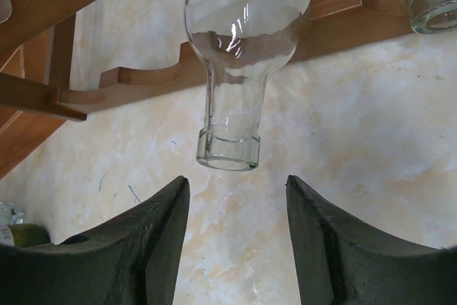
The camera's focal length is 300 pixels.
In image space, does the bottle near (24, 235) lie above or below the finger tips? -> below
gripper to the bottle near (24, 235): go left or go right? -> left
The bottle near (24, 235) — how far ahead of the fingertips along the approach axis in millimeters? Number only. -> 51
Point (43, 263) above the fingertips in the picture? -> no
